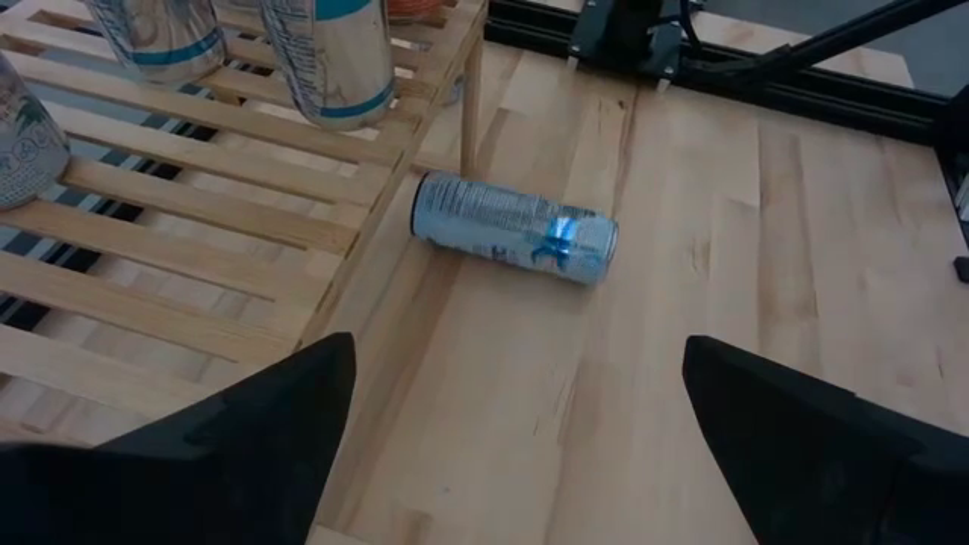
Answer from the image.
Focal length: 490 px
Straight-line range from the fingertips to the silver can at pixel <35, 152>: 22.2 cm.
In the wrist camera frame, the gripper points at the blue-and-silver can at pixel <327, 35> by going up.
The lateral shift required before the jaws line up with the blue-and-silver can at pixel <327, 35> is 7.5 cm left.
